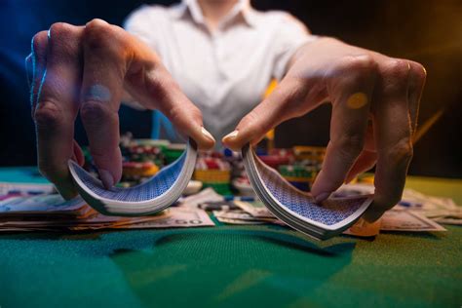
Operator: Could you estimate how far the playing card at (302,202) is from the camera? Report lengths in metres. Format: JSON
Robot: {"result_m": 0.333}
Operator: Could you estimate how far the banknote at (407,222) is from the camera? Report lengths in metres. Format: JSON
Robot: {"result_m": 0.384}
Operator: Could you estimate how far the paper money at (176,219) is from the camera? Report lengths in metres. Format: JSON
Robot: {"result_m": 0.369}
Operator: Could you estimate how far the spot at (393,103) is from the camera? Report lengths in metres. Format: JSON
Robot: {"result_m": 0.315}
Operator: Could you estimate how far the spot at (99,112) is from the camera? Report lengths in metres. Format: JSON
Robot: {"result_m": 0.294}
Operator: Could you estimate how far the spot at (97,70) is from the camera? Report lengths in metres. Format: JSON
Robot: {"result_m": 0.300}
